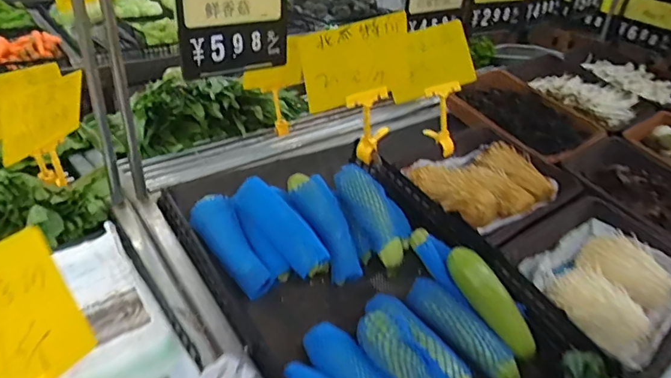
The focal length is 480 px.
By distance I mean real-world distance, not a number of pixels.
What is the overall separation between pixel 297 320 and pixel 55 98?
0.695 metres

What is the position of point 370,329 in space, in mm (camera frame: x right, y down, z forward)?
(51, 203, 694)

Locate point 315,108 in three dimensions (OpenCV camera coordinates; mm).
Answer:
(-38, -152, 909)

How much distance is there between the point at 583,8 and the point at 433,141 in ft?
4.741

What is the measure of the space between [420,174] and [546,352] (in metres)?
0.424

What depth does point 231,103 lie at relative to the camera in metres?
1.531

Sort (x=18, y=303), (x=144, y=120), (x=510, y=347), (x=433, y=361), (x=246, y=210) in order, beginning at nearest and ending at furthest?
1. (x=18, y=303)
2. (x=433, y=361)
3. (x=510, y=347)
4. (x=246, y=210)
5. (x=144, y=120)

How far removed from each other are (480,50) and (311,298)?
2.119 metres

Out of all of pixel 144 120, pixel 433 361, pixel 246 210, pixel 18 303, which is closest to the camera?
pixel 18 303

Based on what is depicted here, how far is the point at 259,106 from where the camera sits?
5.181ft

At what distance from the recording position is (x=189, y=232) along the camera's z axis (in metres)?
0.837

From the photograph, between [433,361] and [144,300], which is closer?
[433,361]

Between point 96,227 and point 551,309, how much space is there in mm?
811

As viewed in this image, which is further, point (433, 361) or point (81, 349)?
point (433, 361)

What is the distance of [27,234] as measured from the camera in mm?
436

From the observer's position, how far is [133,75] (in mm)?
2585

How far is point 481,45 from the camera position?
8.320 feet

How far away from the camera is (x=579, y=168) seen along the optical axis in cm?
122.1

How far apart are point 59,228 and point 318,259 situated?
1.585ft

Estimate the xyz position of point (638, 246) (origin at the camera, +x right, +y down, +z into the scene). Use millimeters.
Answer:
(629, 119, 996)

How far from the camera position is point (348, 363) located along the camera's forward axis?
2.226 feet

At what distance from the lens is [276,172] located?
114.5 centimetres

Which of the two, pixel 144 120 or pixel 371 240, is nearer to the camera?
pixel 371 240
